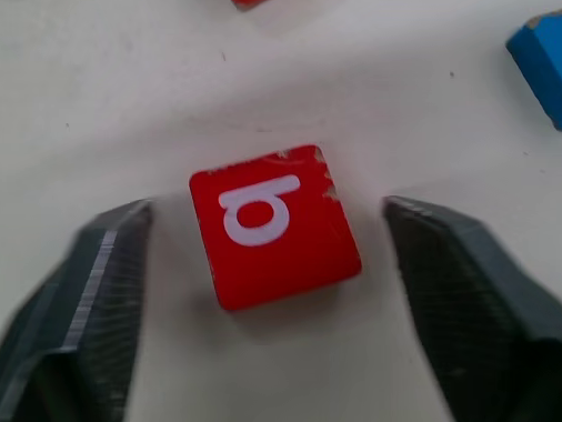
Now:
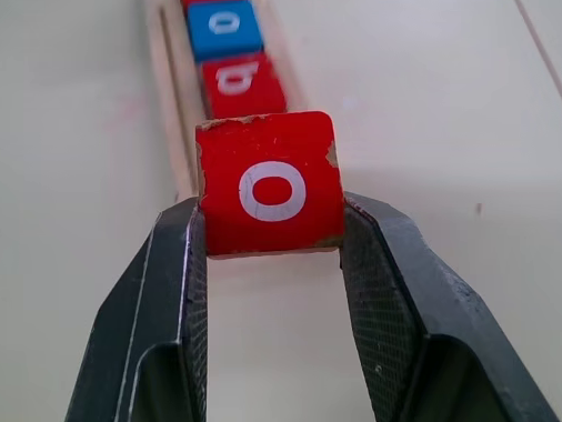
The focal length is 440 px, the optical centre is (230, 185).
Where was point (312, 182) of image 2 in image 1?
moved
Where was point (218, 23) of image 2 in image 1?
out of view
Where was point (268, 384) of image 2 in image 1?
out of view
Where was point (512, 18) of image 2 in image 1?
out of view
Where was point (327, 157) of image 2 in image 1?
moved
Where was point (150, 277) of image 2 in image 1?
on the gripper
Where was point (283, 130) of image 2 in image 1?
moved
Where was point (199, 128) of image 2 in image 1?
moved
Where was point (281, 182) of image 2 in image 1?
moved
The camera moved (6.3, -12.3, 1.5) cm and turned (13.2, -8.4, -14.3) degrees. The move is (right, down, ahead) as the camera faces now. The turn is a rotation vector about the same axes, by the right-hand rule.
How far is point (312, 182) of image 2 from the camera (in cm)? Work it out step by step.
In image 1: it moved, so can't triangulate
Estimated depth ≈ 9.6 cm
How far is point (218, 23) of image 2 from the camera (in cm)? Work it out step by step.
In image 1: out of view, so can't triangulate
Estimated depth ≈ 20.3 cm
